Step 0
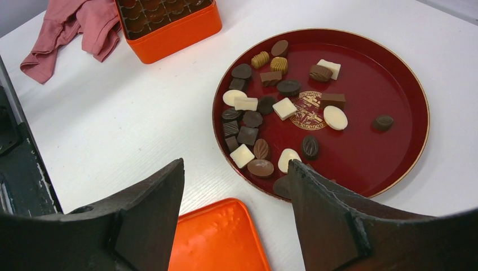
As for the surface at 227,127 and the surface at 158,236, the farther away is the surface at 227,127.
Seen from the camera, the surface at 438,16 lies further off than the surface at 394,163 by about 99 millimeters.
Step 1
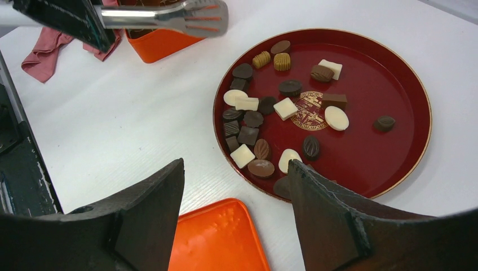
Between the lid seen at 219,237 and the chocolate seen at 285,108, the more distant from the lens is the chocolate.
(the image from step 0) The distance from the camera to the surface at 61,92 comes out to 500 millimeters.
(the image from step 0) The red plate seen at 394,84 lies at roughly 369 millimeters from the camera.
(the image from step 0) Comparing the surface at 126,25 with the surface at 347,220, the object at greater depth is the surface at 126,25.
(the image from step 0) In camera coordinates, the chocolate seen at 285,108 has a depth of 365 millimeters.
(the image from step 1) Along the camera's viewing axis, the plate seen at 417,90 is 341 millimeters out.
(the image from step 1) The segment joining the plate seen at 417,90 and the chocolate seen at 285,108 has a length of 184 millimeters.
